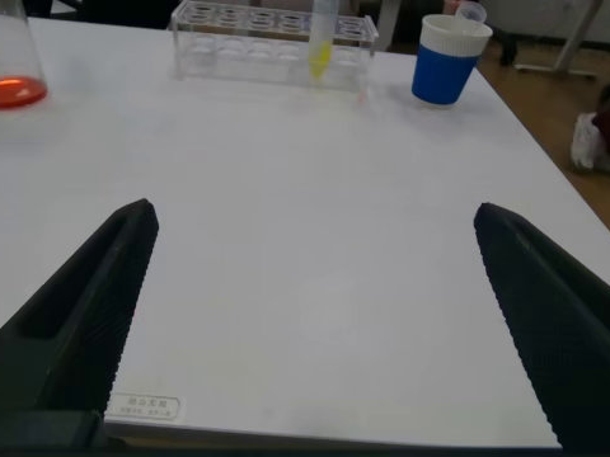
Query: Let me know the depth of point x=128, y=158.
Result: ~0.372 m.
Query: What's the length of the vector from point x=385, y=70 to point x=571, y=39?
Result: ~2.764 m.
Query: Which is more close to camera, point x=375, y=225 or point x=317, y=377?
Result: Point x=317, y=377.
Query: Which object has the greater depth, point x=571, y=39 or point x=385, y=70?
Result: Point x=571, y=39.
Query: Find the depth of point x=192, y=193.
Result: ~0.346 m.
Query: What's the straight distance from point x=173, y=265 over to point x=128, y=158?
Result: ~0.144 m.
